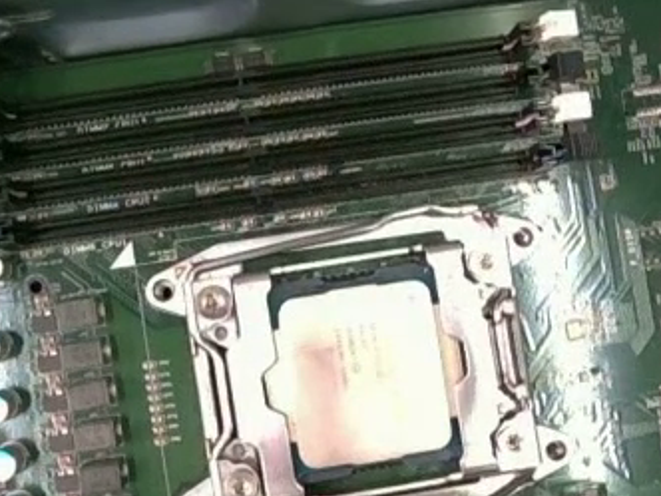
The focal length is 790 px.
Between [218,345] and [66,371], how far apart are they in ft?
0.125

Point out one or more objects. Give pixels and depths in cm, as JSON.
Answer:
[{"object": "motherboard socket", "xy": [223, 483], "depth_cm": 19.5}, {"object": "cpu", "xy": [353, 371], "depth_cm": 19.7}]

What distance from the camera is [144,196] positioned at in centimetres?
20.4

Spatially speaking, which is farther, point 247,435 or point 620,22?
point 620,22

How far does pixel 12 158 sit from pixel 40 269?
29mm

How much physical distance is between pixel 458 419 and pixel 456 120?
0.077 m

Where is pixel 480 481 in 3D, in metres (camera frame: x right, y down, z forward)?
(0.039, 0.061, 0.203)

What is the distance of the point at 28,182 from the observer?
0.199 metres

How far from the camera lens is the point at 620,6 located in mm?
218

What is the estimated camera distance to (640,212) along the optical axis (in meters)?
0.214

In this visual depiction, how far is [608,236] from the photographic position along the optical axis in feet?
0.697

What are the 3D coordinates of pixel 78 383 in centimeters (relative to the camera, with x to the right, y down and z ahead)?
(-6.3, 3.4, 19.4)

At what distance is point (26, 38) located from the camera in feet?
0.642

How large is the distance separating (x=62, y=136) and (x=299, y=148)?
6.1 centimetres

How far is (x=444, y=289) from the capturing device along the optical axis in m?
0.201

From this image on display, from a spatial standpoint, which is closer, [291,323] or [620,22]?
[291,323]

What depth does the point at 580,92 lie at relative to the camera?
204 millimetres
